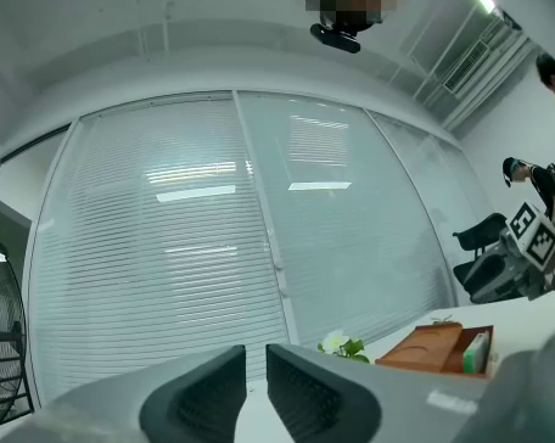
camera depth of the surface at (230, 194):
741 mm
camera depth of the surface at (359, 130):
1250 mm
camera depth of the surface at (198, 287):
551 mm
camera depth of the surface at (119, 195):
618 mm
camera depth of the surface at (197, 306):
523 mm
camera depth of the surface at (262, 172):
827 mm
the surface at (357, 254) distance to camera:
777 mm
